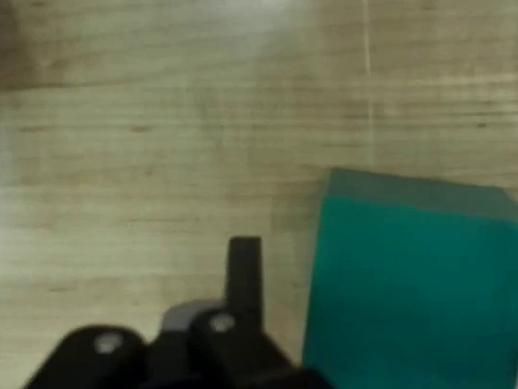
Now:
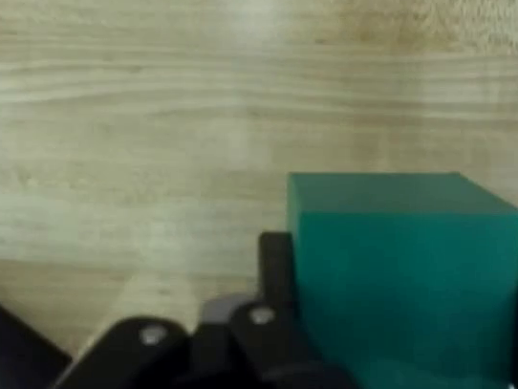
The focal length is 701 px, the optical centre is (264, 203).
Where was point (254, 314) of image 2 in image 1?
on the gripper
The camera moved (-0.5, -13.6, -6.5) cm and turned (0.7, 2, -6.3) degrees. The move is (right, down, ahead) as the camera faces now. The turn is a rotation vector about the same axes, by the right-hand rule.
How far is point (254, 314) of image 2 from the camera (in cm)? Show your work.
Same point in image 1: it moves with the camera, so can't triangulate
Depth ≈ 12.3 cm
